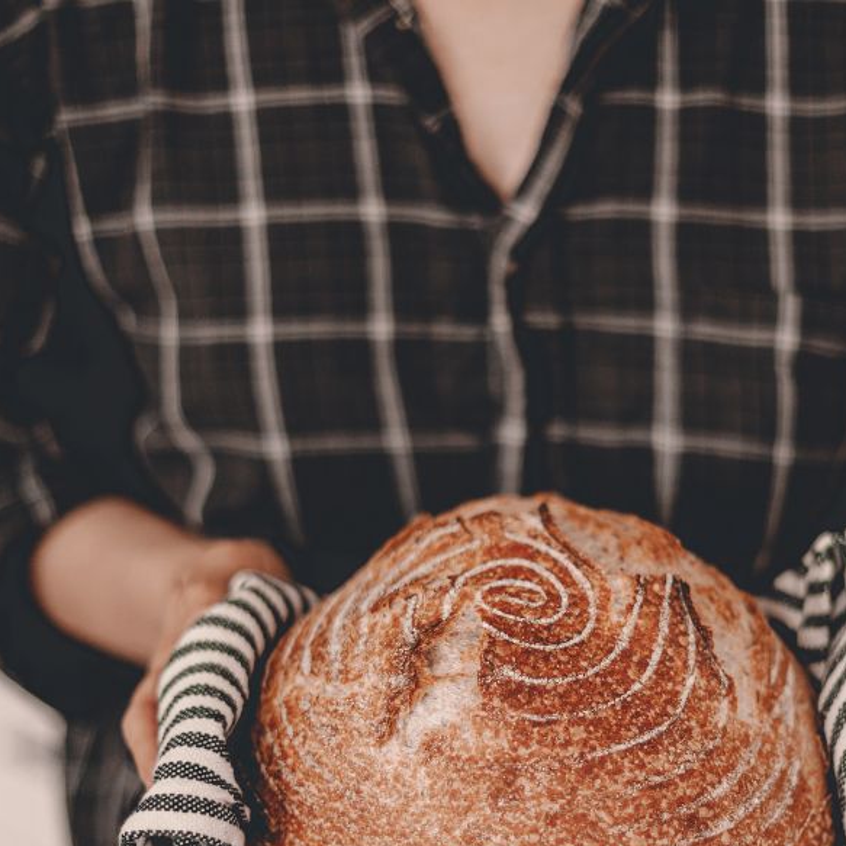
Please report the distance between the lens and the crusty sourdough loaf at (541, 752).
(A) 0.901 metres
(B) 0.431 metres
A
